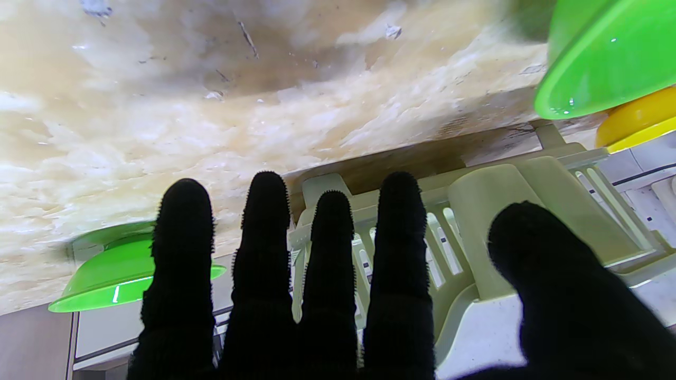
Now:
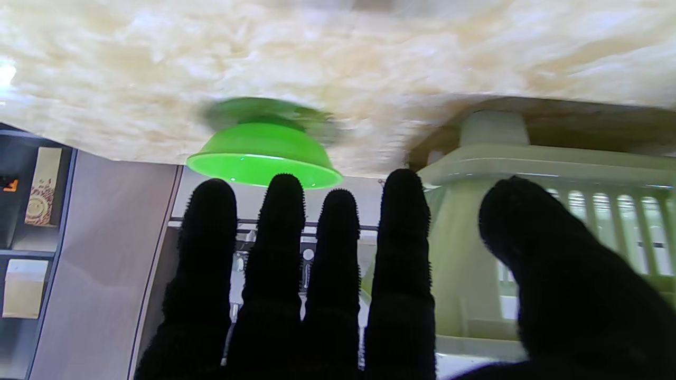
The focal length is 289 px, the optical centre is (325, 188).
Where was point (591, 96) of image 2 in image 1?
[374, 149]
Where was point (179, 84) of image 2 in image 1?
[15, 242]
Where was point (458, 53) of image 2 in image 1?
[243, 158]
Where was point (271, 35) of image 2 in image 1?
[73, 192]
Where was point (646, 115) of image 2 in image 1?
[426, 146]
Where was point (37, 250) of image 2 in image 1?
out of view
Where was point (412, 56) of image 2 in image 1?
[210, 169]
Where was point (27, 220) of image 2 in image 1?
out of view
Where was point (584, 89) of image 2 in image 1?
[363, 148]
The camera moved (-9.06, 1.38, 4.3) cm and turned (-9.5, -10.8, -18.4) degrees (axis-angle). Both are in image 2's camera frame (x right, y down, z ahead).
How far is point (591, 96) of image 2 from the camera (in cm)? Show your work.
Match in image 1: (374, 149)
Lens distortion: small
Corrected for the turn = (374, 149) rotated by (9.5, 10.8, 18.4) degrees = (454, 124)
Disparity in x = 454 - 591 = -137 px
Pixels from centre = 454 - 325 = 129 px
Depth = (focal length * move right - pixels from centre * move ahead) / disparity = (289 * (-9.06) - 129 * 4.3) / (-137) = (-2618.34 - 554.7) / (-137) = -3173.04 / (-137) = 23.2 cm
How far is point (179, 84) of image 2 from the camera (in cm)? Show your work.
Match in image 1: (15, 242)
Lens distortion: too large to triangulate
Estimated depth: about 25.3 cm
